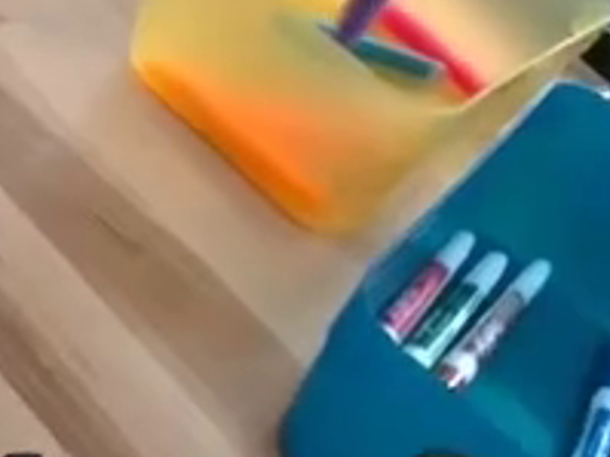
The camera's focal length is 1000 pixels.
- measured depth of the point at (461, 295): 36.0 centimeters
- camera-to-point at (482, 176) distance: 38.5 centimeters
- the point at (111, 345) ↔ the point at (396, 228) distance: 13.9 centimeters
